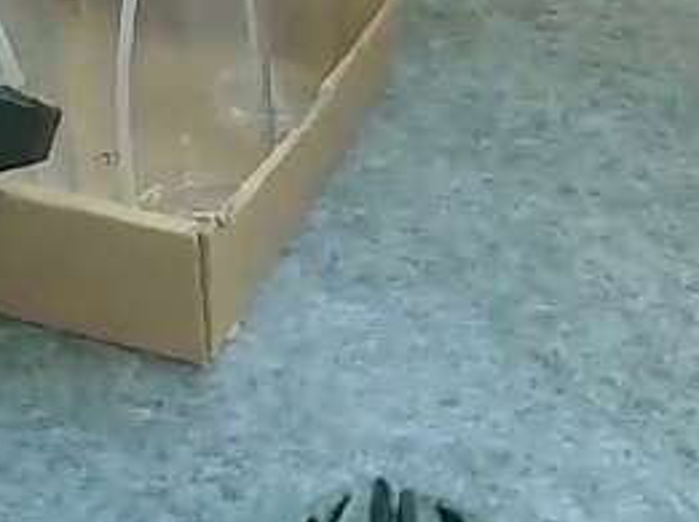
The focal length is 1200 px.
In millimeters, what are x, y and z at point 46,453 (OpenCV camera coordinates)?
(-64, 42, 268)

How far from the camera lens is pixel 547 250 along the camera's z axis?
0.328 m

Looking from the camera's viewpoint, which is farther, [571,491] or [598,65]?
[598,65]

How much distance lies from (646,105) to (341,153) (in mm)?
108

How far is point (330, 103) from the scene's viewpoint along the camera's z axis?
0.321m

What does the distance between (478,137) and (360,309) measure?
88 mm

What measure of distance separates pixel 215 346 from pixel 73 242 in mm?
40

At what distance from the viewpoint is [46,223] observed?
27.4cm

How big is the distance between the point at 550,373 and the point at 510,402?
0.049ft

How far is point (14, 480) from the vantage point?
0.859ft

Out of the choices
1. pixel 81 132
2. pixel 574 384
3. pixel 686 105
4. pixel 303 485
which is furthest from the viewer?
pixel 686 105

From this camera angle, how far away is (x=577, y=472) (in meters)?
0.267

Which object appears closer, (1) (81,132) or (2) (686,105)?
(1) (81,132)

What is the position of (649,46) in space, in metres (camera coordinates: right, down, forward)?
(0.105, -0.075, 0.416)

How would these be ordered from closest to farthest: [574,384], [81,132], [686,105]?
[574,384], [81,132], [686,105]

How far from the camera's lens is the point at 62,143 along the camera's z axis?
351 millimetres

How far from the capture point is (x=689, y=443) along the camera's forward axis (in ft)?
0.903

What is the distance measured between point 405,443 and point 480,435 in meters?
0.017

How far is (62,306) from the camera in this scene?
291mm

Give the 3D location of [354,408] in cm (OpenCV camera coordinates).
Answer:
(0.1, 3.4, 28.1)

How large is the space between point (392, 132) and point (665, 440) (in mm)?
136

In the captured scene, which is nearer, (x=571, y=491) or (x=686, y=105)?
(x=571, y=491)

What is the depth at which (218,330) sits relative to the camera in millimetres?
286
